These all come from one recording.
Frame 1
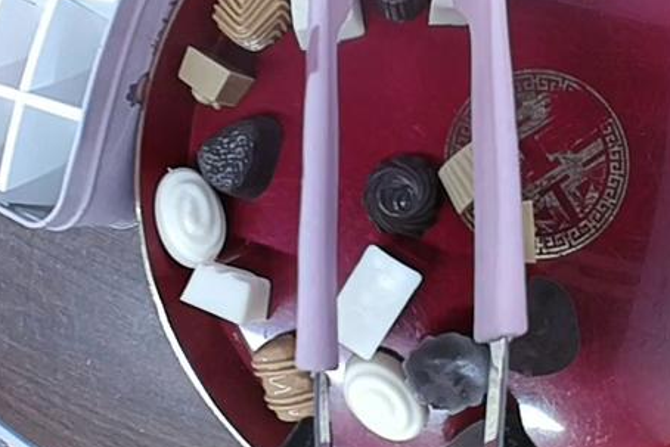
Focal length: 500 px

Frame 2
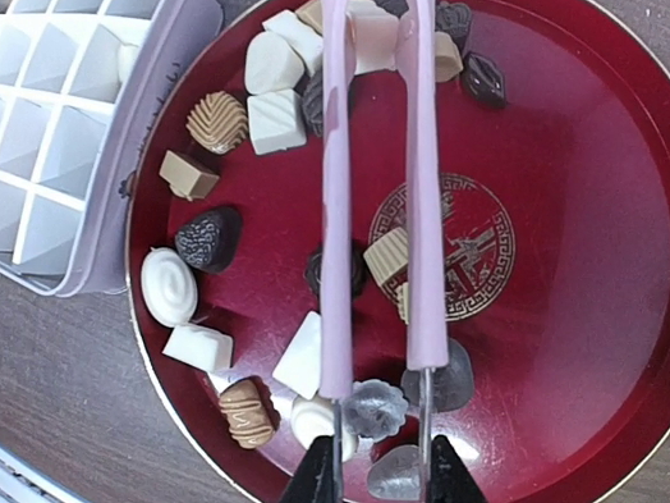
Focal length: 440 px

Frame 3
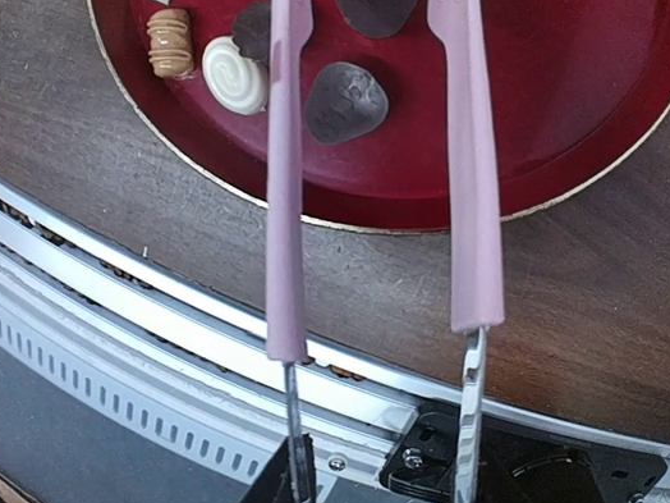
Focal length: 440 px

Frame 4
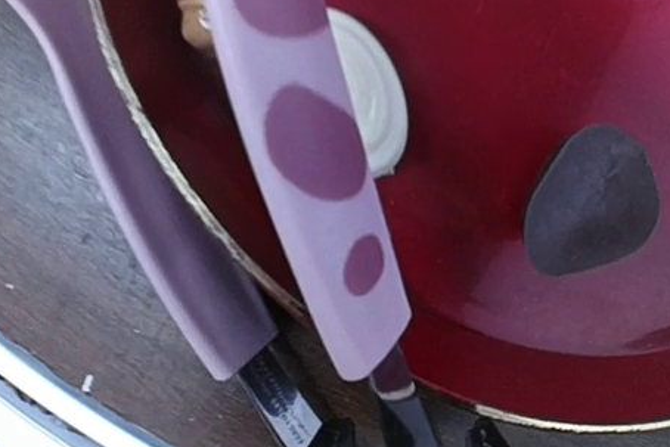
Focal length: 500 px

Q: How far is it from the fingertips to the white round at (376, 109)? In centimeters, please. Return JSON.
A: {"answer_cm": 6.7}
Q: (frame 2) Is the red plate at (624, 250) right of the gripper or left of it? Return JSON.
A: {"answer": "right"}
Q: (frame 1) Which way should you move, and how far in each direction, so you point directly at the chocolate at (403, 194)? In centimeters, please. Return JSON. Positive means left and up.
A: {"left_cm": 0.1, "up_cm": 1.3}
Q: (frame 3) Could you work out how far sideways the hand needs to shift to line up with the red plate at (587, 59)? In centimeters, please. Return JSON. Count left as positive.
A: {"left_cm": -9.6}
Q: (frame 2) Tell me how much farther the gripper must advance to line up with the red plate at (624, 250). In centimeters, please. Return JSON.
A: {"answer_cm": 11.4}
